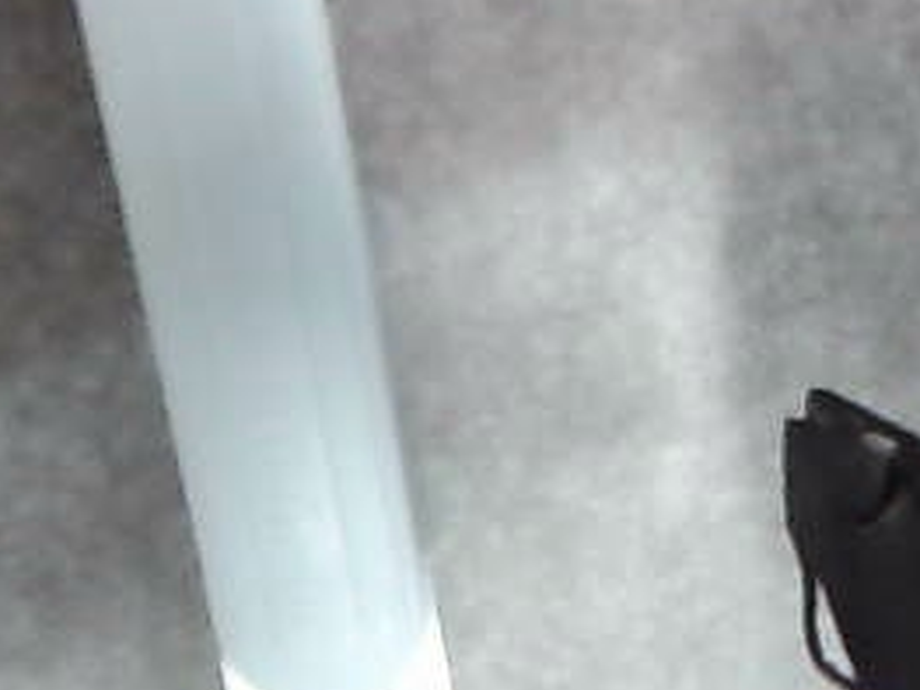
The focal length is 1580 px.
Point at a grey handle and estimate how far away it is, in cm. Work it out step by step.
Pixel: (204, 61)
Edge pixels: (93, 80), (329, 28)
Span in the image = √((329 − 93)² + (80 − 28)²) = 242 px
Real span ≈ 1.9 cm
Distance from the camera = focal length × real span / span in the image = 1580 × 1.9 / 242 = 12.4 cm
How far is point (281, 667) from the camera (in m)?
0.132
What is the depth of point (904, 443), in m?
0.119
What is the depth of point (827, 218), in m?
0.144
